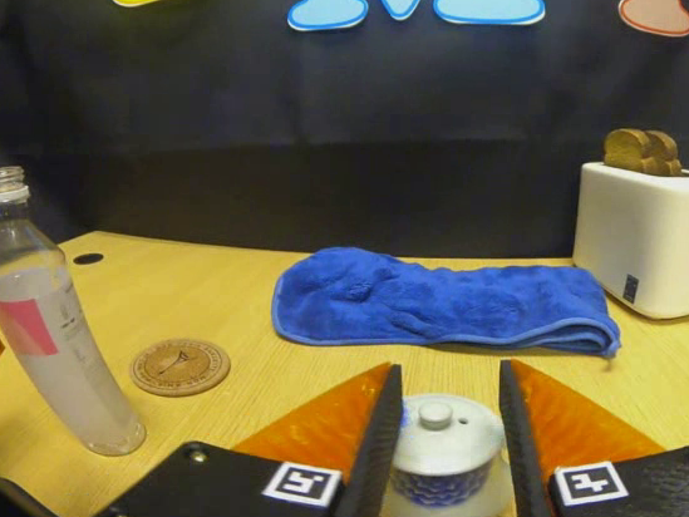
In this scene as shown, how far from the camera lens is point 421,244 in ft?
1.953

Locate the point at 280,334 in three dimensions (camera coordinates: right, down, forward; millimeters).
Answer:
(-62, 80, 367)

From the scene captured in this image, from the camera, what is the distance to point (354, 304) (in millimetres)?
398

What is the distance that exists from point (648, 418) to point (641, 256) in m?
0.203

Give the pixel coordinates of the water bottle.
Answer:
(49, 335)

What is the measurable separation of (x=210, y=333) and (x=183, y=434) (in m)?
0.156

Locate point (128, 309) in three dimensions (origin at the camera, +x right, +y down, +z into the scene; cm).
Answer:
(-25.8, 7.6, 42.3)

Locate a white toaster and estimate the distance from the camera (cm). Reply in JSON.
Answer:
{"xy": [658, 241], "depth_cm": 29.1}

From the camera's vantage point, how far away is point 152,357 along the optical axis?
32.6 cm

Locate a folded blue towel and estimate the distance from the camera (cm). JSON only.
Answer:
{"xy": [438, 304], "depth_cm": 37.1}

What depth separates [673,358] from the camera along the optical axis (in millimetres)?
244

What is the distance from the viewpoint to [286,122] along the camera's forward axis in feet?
1.858

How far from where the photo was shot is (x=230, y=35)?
0.536 metres

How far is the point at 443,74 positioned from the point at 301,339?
1.428ft

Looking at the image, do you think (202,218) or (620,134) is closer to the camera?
(620,134)

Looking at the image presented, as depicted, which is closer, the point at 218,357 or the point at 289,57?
the point at 218,357

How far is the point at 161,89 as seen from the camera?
58.7 centimetres

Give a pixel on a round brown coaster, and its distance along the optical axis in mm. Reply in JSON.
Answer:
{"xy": [181, 367], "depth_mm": 312}

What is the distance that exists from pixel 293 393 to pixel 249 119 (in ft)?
1.535

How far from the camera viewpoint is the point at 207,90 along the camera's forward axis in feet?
1.881

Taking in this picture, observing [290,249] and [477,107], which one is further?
[290,249]
